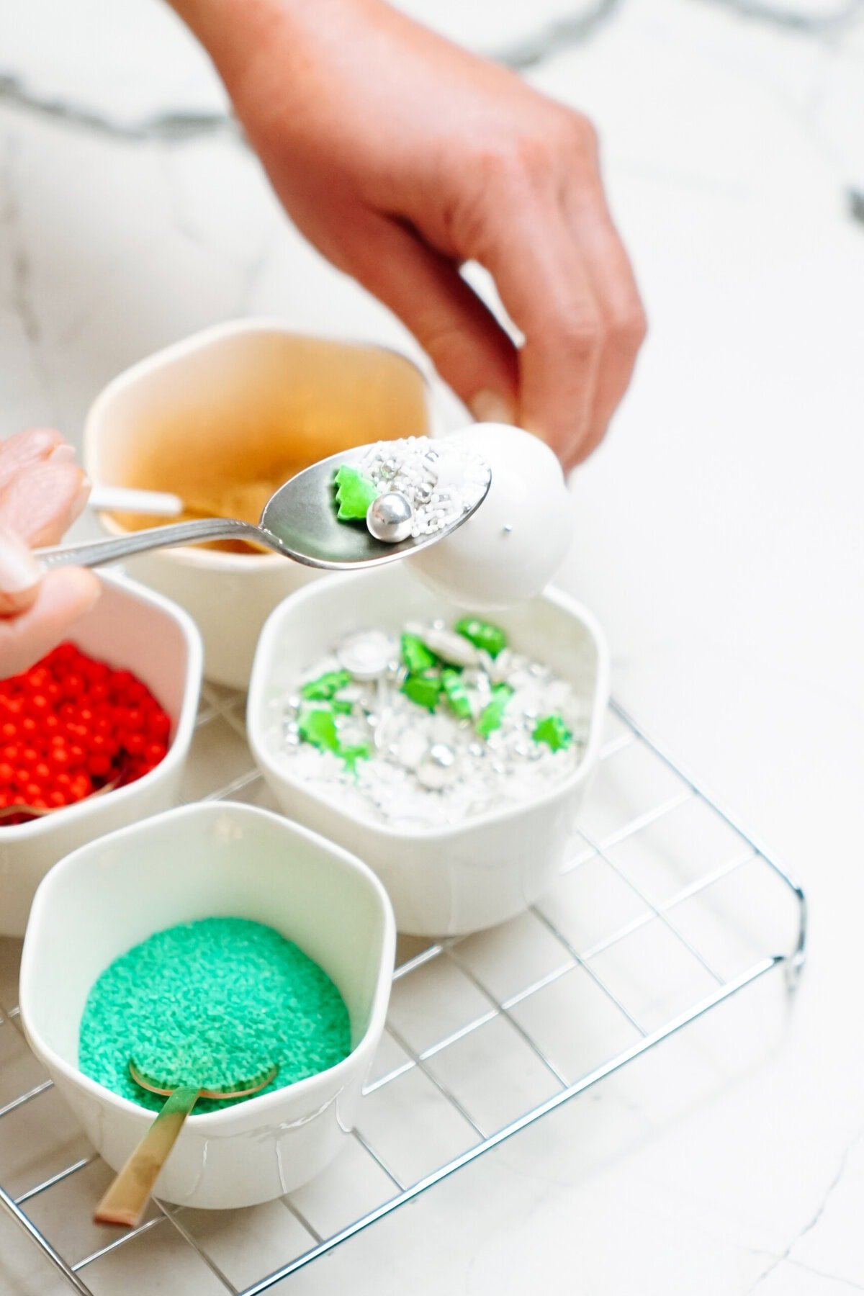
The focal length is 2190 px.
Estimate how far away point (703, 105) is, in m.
0.679
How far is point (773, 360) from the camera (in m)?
0.620
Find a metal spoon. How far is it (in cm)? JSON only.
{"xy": [276, 528], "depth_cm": 45.4}
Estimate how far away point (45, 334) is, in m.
0.604
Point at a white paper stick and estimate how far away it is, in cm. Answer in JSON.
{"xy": [135, 500], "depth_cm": 49.9}
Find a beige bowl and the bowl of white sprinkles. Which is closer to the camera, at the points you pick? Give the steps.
Beige bowl: at (237, 451), depth ≈ 56.1 cm
Bowl of white sprinkles: at (432, 738), depth ≈ 50.8 cm
Depths: 50.8 < 56.1
Closer to the camera: bowl of white sprinkles
